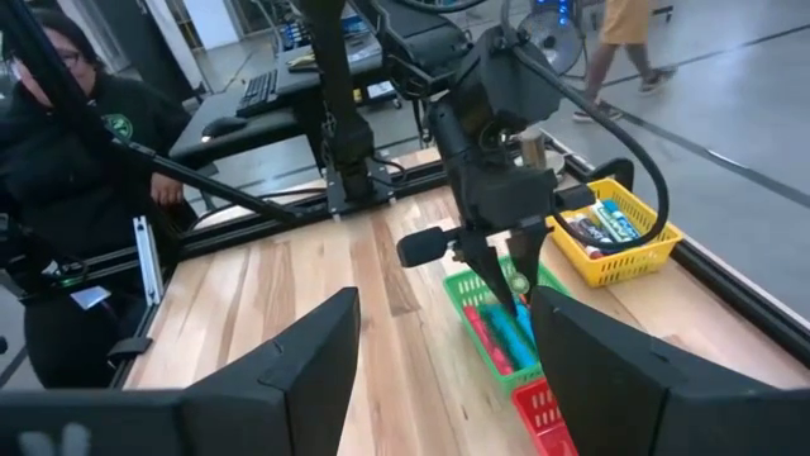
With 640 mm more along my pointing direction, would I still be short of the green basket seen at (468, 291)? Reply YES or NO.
NO.
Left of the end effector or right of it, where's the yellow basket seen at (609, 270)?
Right.
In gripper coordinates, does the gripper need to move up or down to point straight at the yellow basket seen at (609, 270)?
Down.
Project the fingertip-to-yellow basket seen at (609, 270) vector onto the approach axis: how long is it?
Around 331 mm.
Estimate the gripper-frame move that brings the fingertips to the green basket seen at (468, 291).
63 mm to the right / 188 mm down / 342 mm forward.
